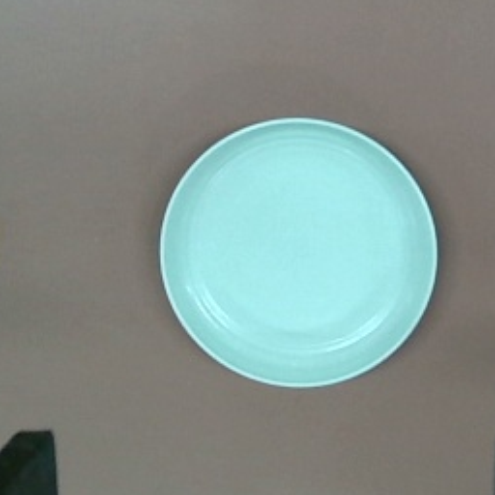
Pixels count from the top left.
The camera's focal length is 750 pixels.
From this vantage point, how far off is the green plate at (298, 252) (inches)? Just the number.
21.8
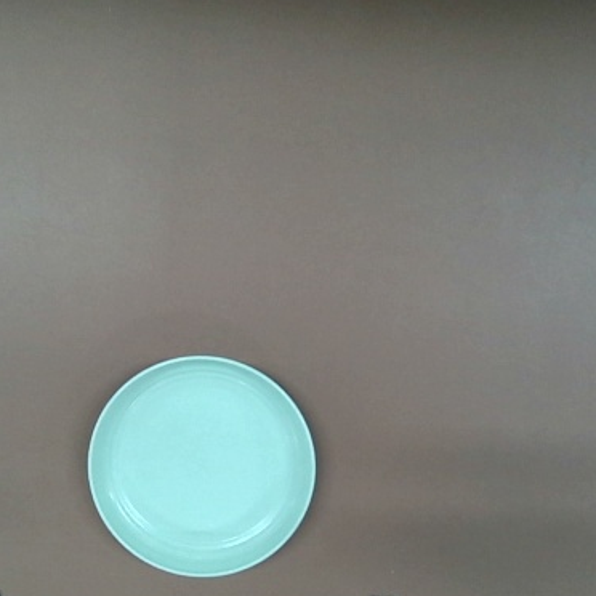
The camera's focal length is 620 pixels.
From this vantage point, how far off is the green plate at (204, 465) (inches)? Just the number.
22.0
